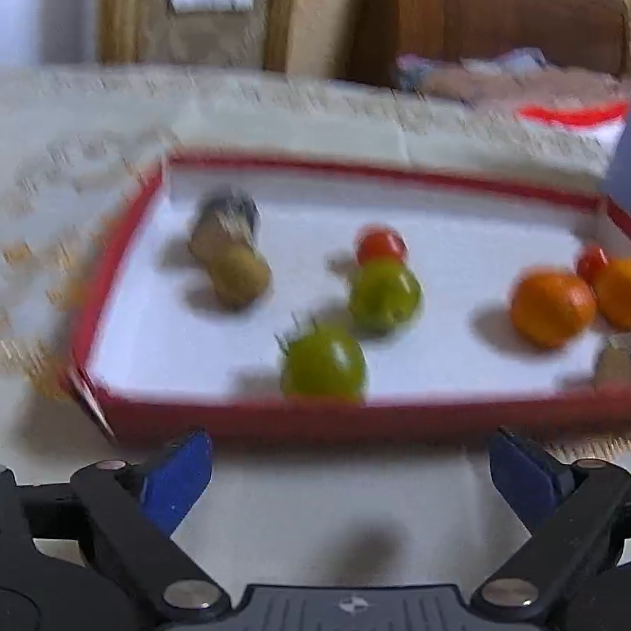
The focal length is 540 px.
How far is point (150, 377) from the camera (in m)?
0.21
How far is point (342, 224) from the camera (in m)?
0.34
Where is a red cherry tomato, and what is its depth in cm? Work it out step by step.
Position in the image: (375, 243)
Edge pixels: (356, 246), (404, 243)
Size in pixels = √((404 − 356)² + (246 − 243)²) = 48 px
Physical size ≈ 2.6 cm
Depth = focal length × physical size ÷ size in pixels = 540 × 2.6 ÷ 48 = 29.2 cm
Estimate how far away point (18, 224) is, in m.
0.29
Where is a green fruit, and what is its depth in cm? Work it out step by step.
Position in the image: (387, 291)
Edge pixels: (350, 312), (415, 276)
Size in pixels = √((415 − 350)² + (312 − 276)²) = 74 px
Physical size ≈ 3.4 cm
Depth = focal length × physical size ÷ size in pixels = 540 × 3.4 ÷ 74 = 24.8 cm
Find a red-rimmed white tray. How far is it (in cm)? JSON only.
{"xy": [161, 364], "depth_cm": 21.8}
